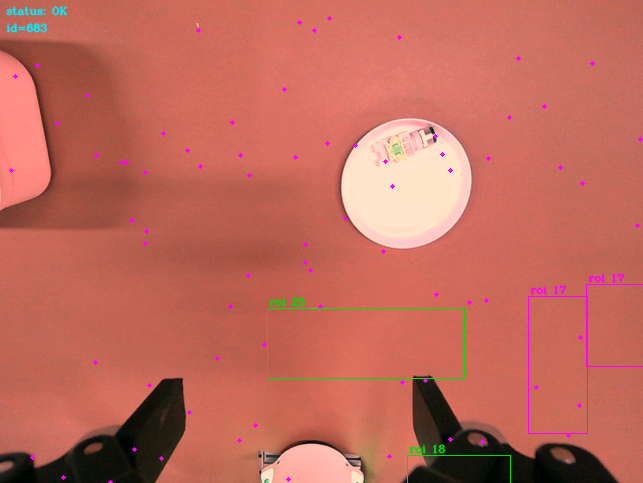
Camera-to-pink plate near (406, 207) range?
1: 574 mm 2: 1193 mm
1
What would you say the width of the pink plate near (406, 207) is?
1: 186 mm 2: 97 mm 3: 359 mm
1
